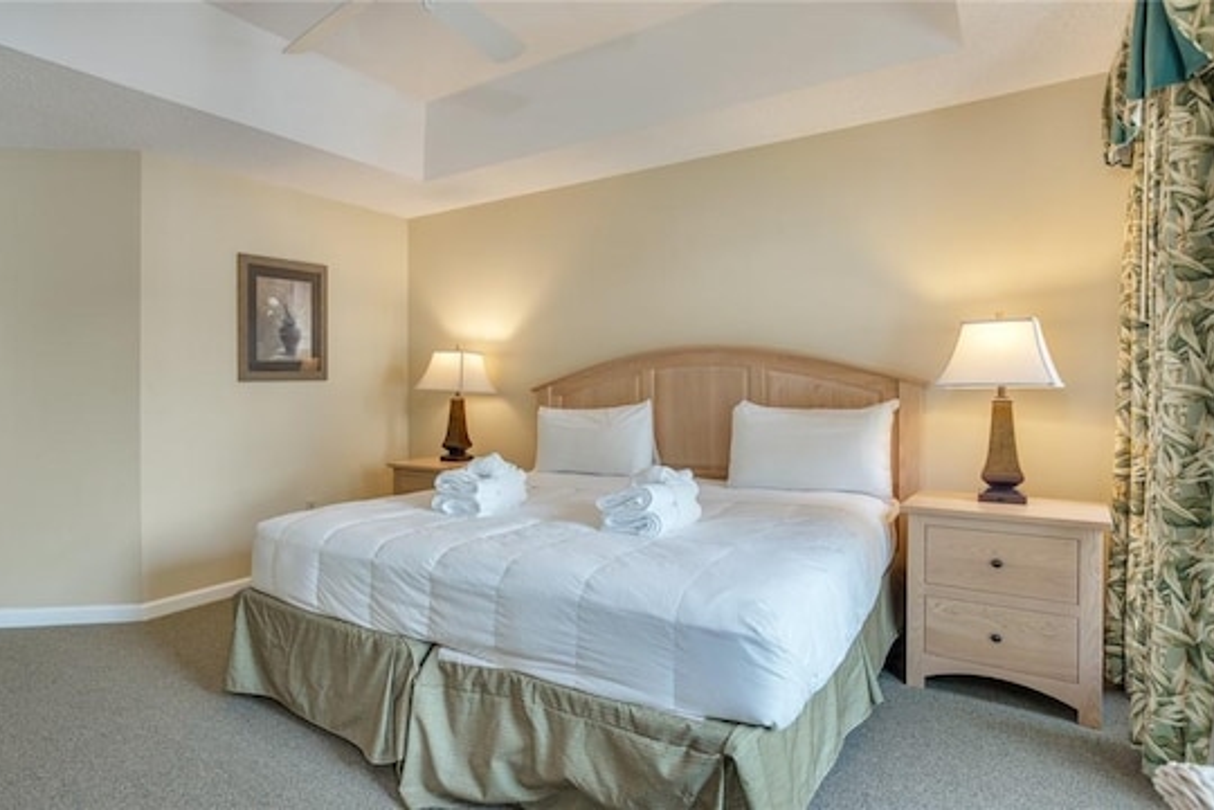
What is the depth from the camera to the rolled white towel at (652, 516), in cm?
229.7
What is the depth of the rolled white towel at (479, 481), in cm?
273.6
